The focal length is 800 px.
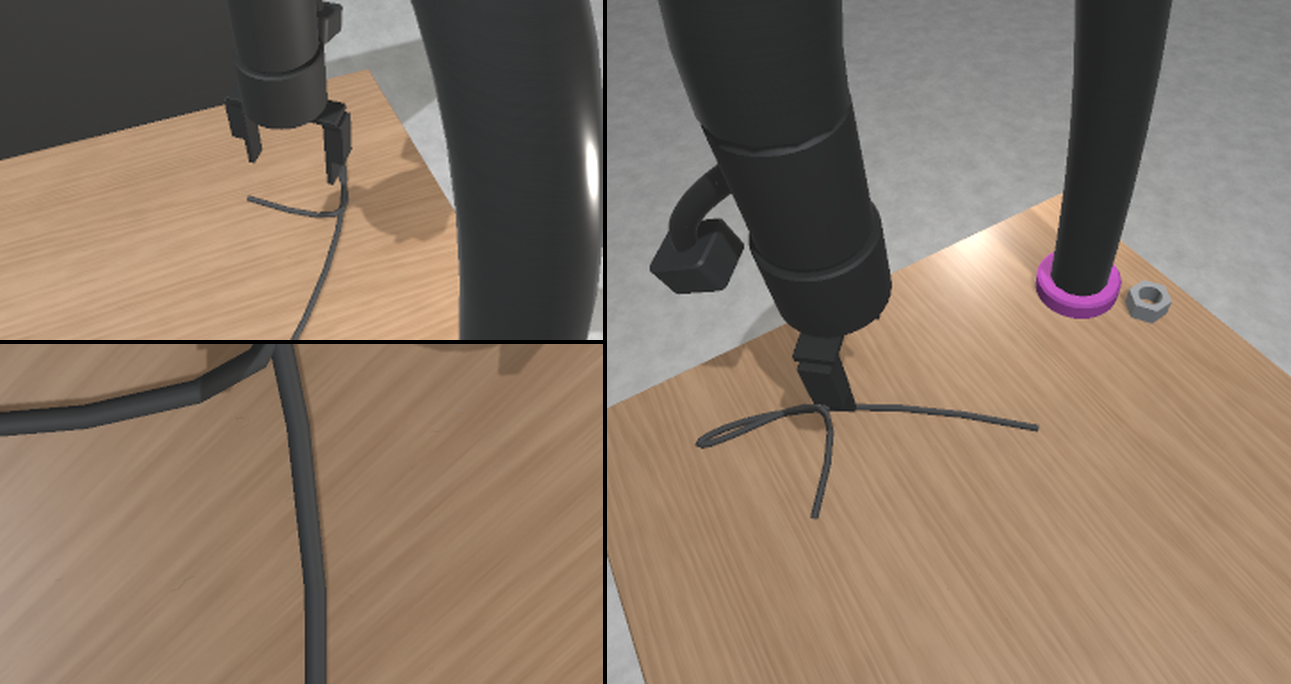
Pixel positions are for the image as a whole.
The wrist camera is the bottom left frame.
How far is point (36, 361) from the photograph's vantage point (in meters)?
0.21

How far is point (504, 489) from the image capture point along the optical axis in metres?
0.25

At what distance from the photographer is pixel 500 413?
24.1 centimetres

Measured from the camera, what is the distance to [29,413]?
209 millimetres

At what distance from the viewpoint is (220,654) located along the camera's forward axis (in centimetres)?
24.4

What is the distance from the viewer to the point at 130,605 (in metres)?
0.23

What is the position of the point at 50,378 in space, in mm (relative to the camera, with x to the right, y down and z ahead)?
(-68, -37, 213)

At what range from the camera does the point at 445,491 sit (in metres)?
0.24

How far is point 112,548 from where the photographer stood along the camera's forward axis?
22.8 centimetres

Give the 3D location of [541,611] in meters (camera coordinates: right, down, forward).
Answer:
(0.075, 0.031, 0.262)

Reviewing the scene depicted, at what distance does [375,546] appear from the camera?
0.24 m

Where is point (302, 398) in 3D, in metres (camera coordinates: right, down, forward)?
(0.000, -0.032, 0.223)
